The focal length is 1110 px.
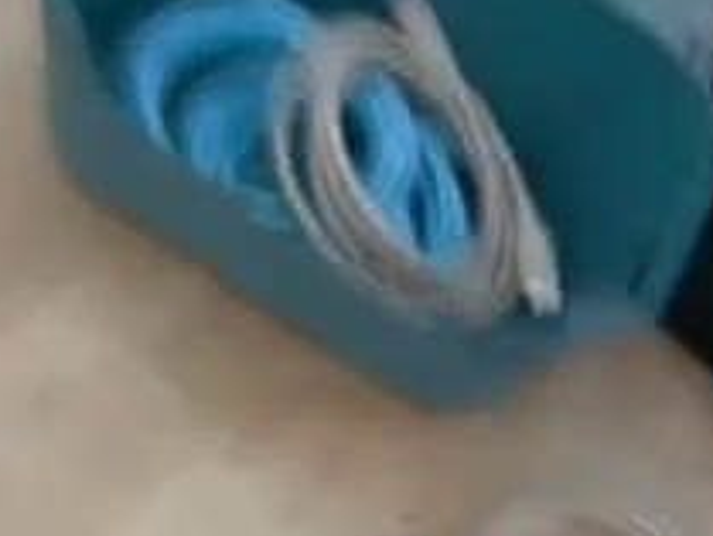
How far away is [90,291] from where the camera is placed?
18.86 inches

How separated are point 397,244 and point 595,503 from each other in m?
0.163

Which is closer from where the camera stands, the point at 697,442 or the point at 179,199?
the point at 179,199

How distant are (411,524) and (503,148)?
0.189 metres

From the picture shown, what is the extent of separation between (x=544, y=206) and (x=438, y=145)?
0.071 metres

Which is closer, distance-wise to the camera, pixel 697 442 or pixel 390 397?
pixel 390 397

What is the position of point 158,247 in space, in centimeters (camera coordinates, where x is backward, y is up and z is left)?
(-50.1, 0.8, 8.6)

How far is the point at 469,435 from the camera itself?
1.658 ft

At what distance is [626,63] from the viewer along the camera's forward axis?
51.4cm

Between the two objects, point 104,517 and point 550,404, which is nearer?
point 104,517

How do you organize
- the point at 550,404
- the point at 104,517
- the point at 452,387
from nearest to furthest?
the point at 104,517
the point at 452,387
the point at 550,404

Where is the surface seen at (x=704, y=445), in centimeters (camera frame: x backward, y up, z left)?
(-55.2, -9.1, -18.0)

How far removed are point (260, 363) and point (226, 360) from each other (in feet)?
0.049

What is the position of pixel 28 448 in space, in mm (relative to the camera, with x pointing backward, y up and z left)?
(-433, -71, 126)

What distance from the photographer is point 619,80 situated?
1.705 feet

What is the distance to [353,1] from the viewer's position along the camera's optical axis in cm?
55.6

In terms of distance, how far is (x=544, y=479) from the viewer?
50.7cm

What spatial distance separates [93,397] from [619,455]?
25.0cm

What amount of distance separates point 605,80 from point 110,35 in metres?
0.228

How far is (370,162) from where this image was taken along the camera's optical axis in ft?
1.681

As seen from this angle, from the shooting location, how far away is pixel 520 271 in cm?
52.0

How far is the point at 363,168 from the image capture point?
0.513m

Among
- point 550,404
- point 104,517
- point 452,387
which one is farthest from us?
point 550,404
